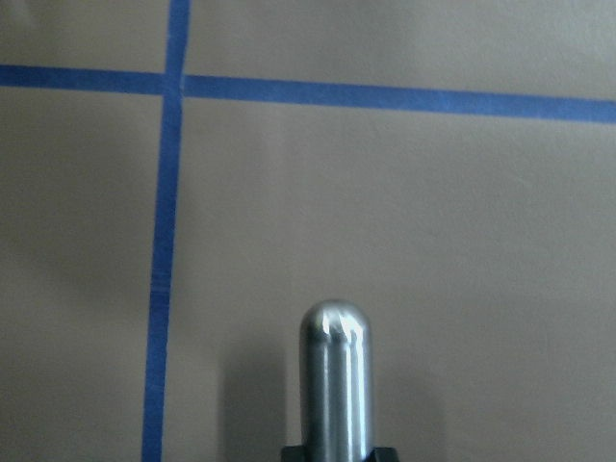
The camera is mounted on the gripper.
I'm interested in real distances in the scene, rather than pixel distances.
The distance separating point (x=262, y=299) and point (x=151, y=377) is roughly 0.064 m.
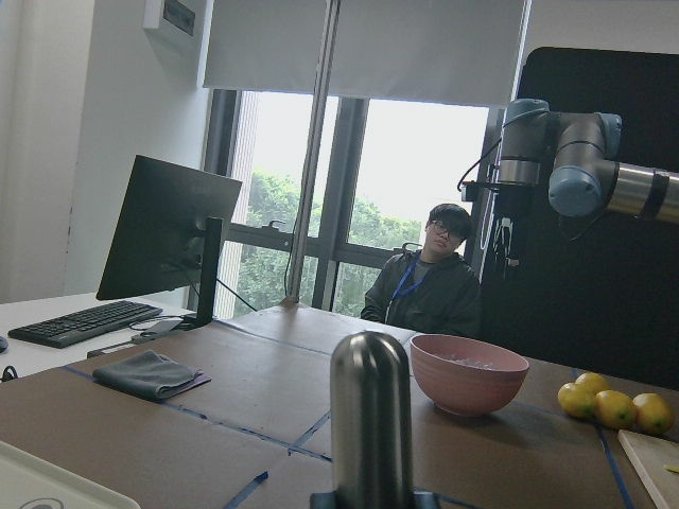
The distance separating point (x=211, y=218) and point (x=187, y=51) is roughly 1.861 m.
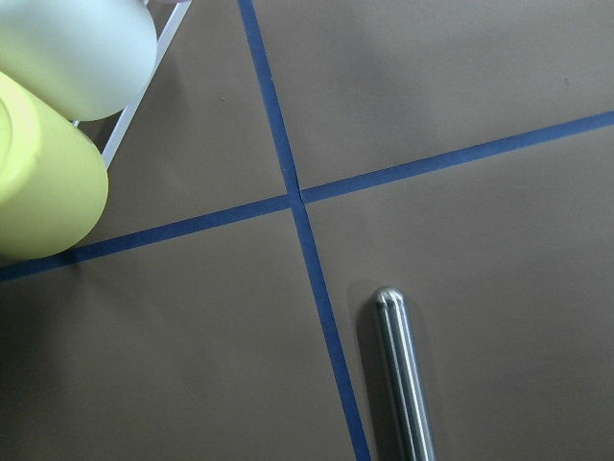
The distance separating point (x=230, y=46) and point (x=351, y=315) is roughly 0.202 m.
